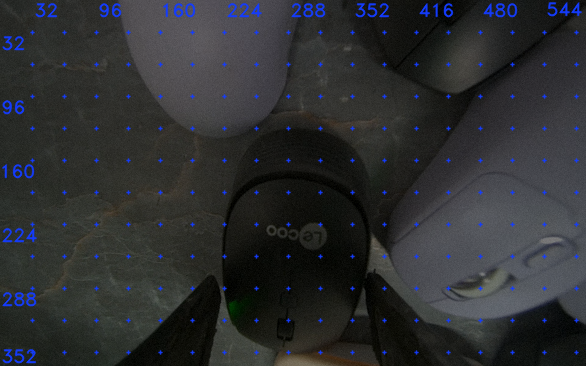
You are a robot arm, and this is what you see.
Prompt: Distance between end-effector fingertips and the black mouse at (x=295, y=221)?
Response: It's 4.4 centimeters.

